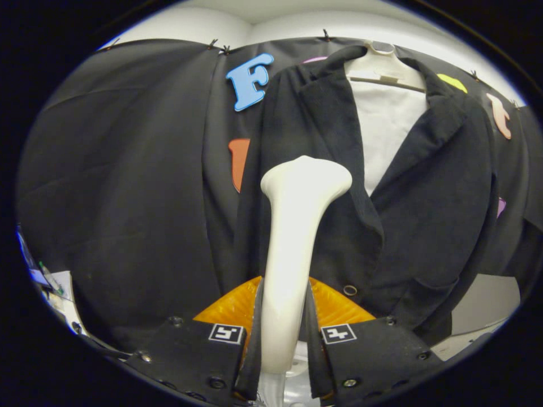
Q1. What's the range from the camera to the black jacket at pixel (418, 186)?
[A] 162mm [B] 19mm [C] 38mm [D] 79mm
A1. [A]

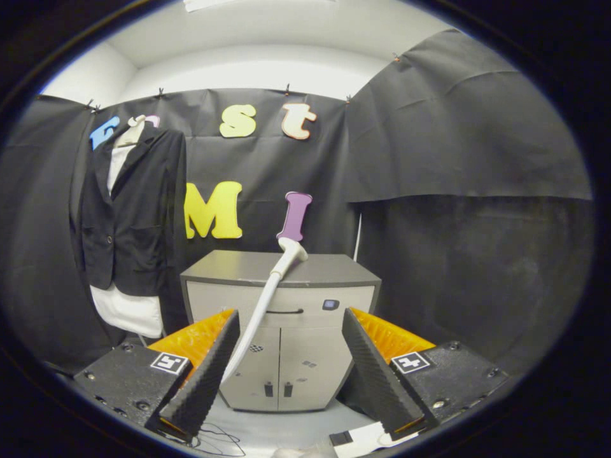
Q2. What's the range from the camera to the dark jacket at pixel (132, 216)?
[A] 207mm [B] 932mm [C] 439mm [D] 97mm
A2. [C]

